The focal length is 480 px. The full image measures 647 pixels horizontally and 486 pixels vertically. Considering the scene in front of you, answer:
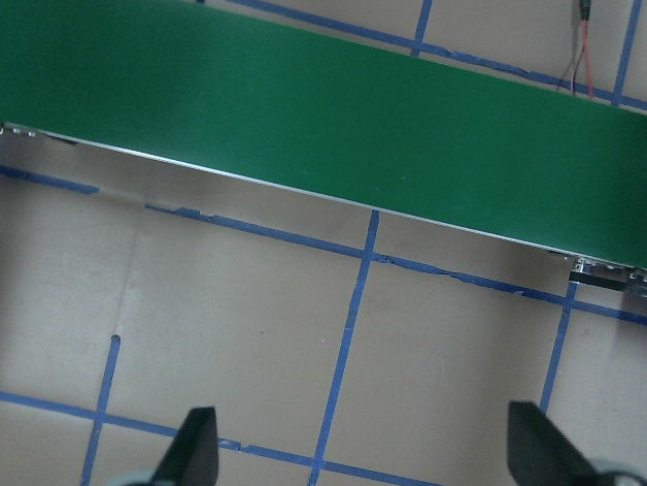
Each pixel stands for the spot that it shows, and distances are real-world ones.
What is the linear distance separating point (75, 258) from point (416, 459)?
1.440 ft

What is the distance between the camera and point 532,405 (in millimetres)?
141

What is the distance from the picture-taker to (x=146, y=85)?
447 mm

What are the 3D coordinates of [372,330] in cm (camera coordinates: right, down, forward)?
(5.5, 9.8, 53.4)

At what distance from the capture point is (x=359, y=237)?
530 millimetres

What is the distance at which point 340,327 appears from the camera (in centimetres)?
53.2

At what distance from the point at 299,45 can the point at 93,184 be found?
266mm

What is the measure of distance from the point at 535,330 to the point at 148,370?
43.4cm

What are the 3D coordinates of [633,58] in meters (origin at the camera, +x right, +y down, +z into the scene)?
(0.352, -0.210, 0.533)

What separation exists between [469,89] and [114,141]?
1.114 ft

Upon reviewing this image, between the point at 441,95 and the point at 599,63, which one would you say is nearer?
the point at 441,95

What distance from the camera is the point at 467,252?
0.53m

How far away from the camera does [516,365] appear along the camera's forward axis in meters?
0.54

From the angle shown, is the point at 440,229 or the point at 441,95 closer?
the point at 441,95

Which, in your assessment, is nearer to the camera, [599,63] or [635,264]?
[635,264]

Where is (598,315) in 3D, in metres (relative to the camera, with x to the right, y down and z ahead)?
(0.314, 0.083, 0.542)

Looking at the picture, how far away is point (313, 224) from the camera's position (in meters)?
0.53

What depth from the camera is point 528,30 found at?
1.732 ft

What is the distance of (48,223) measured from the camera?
517 mm

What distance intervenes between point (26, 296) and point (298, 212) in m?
0.31

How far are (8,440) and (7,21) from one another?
0.43m
